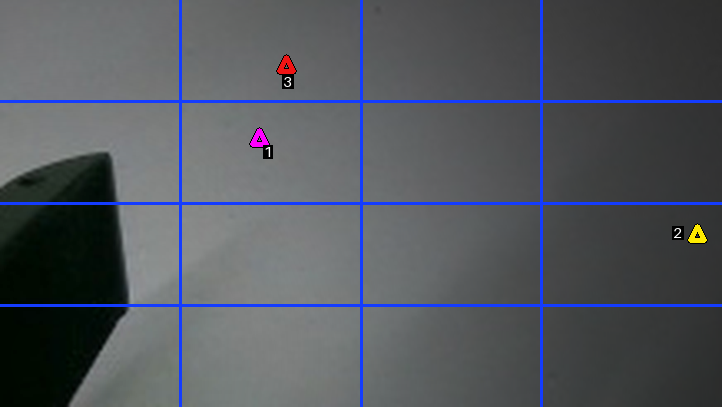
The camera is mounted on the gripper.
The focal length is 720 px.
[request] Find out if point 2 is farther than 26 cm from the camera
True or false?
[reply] false
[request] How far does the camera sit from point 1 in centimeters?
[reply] 12.9 cm
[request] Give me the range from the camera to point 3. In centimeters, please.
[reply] 13.7 cm
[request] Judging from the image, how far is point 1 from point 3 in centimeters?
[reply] 1.7 cm
